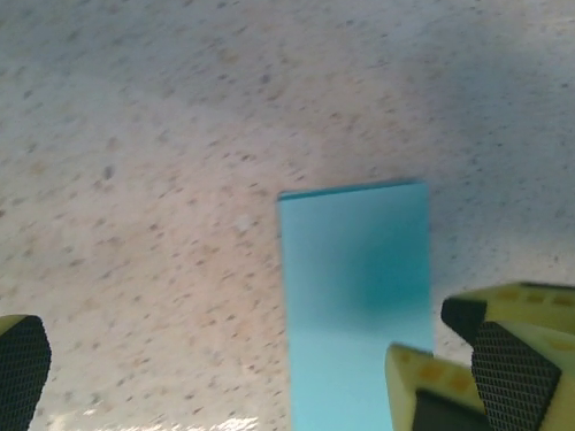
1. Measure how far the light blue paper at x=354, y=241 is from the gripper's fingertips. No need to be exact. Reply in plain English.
About 153 mm.
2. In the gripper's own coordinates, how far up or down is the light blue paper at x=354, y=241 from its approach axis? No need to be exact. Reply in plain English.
Move 66 mm down.
